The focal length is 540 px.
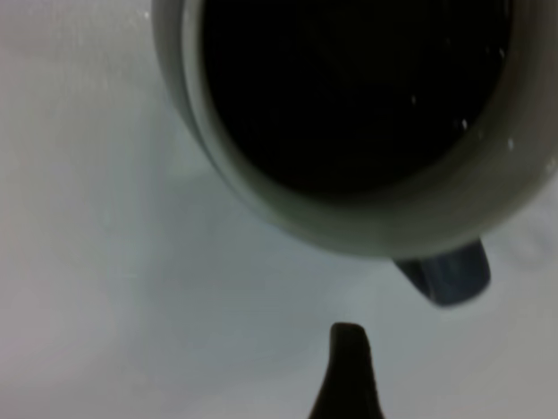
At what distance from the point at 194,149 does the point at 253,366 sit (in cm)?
10.3

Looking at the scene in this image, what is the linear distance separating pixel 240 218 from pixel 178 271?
0.033 m

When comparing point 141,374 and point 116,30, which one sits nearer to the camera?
point 116,30

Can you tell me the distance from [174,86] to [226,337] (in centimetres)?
10.8

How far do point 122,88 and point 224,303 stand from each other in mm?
95

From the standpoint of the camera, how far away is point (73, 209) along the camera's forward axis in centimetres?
20.0

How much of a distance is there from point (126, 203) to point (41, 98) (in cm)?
4.6

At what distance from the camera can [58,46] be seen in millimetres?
179

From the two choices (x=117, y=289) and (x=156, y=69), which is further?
(x=117, y=289)

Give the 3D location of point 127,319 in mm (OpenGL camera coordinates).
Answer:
(-62, -45, -222)

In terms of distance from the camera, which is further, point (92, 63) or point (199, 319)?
point (199, 319)

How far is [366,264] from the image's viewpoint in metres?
0.232

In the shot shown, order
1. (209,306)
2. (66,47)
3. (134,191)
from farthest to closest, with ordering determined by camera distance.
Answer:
1. (209,306)
2. (134,191)
3. (66,47)

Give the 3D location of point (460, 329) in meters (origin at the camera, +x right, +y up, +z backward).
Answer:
(0.084, -0.055, -0.254)

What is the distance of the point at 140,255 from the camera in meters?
0.212

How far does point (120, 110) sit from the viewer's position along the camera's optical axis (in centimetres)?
19.0

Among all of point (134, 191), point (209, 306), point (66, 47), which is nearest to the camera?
point (66, 47)

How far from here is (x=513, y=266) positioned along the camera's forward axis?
0.806 ft

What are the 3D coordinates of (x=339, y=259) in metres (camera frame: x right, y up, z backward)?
(0.025, -0.021, -0.228)

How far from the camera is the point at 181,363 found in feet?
0.770

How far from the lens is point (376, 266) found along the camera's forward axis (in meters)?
0.233

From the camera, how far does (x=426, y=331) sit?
25.1 centimetres

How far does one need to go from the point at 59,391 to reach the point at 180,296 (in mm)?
66
